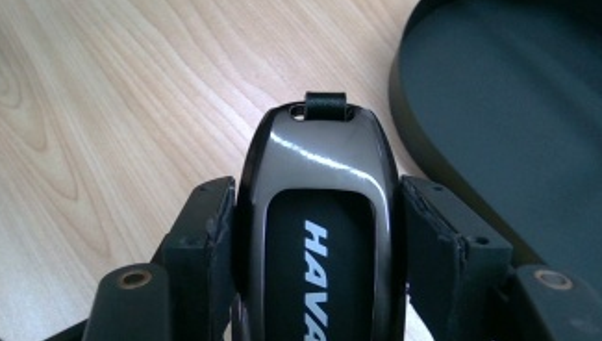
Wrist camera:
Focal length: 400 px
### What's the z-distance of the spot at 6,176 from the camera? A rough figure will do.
23 centimeters

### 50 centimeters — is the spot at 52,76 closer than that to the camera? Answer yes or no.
Yes

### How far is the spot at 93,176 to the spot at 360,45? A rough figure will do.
18 centimeters

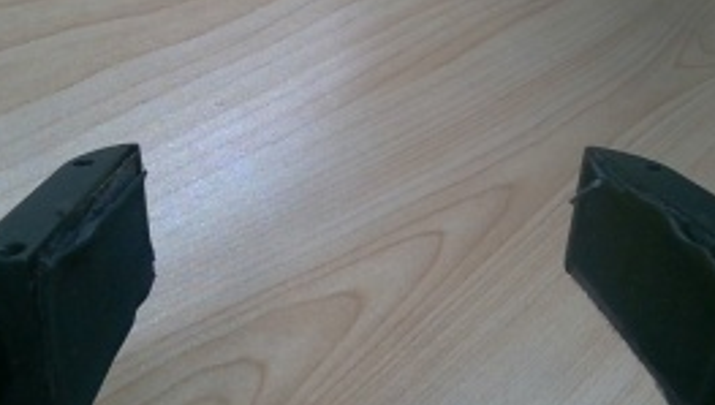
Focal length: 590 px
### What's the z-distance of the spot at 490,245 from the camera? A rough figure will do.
21 centimeters

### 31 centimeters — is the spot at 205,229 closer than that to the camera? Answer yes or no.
Yes

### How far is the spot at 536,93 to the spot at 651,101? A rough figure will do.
7 centimeters

